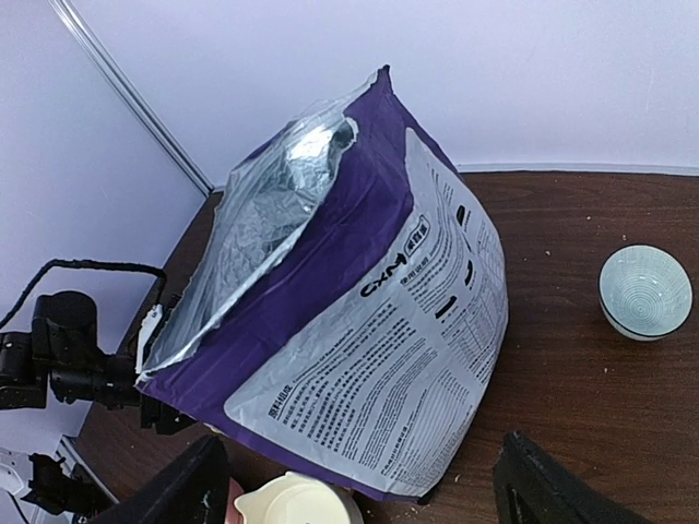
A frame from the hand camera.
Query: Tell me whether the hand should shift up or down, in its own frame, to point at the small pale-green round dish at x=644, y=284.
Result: To aim directly at the small pale-green round dish at x=644, y=284, the end effector must shift, in its own frame, down.
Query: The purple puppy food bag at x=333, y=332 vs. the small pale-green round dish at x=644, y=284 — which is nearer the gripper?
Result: Of the two candidates, the purple puppy food bag and the small pale-green round dish, the one nearest the TCP is the purple puppy food bag.
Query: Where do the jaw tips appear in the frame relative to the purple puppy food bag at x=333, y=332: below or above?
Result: The jaw tips appear below the purple puppy food bag at x=333, y=332 in the frame.
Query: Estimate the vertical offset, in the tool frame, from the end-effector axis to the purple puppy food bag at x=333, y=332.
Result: In the gripper's frame, the vertical correction needed to align with the purple puppy food bag at x=333, y=332 is 21 mm down.
